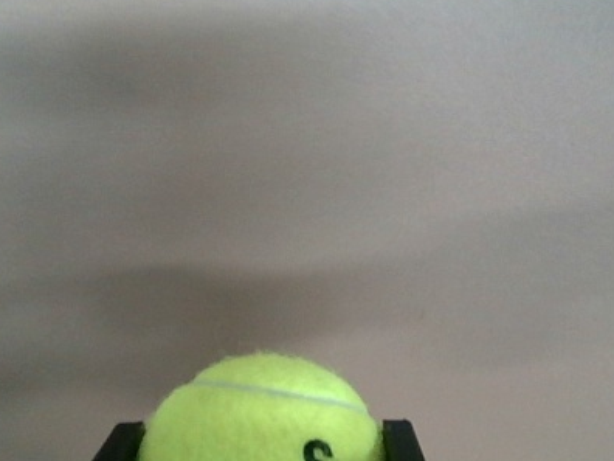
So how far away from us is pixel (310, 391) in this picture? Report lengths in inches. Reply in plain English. Pixel (310, 391) lies at roughly 5.5 in from the camera.
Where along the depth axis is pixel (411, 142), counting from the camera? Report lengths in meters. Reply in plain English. Pixel (411, 142) has a depth from the camera of 0.233 m.
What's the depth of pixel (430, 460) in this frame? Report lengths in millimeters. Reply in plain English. The depth of pixel (430, 460) is 291 mm.
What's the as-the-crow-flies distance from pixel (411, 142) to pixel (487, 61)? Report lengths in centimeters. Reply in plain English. As the crow flies, pixel (411, 142) to pixel (487, 61) is 4.1 cm.
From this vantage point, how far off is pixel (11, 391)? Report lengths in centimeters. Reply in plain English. From the viewpoint of this photo, pixel (11, 391) is 26.4 cm away.
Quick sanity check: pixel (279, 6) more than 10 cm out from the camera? yes
